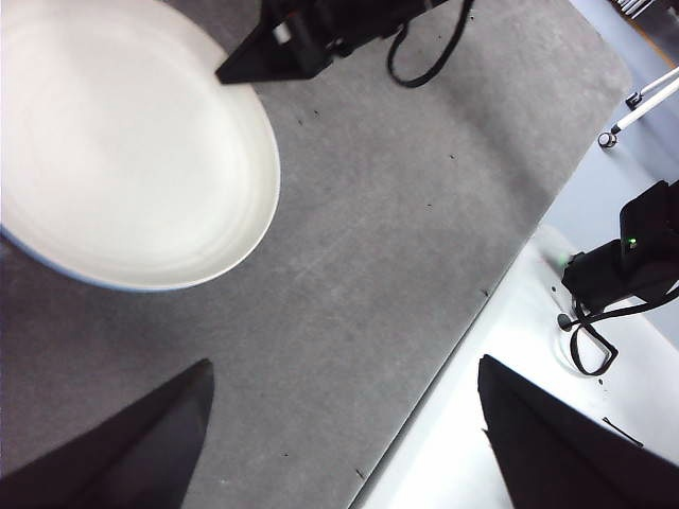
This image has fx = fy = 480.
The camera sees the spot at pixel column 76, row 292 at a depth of 32.0 cm.
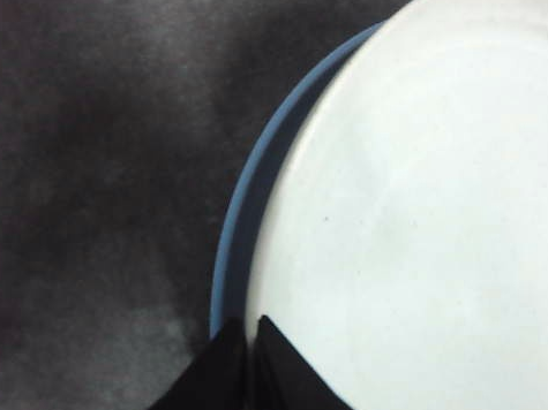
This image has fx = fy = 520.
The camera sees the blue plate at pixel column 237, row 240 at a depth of 12.9 cm.
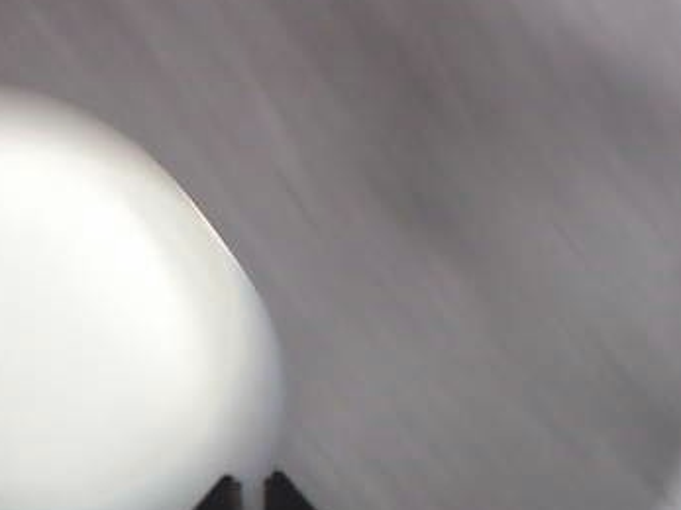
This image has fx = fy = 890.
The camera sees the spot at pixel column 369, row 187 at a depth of 57.1 cm.
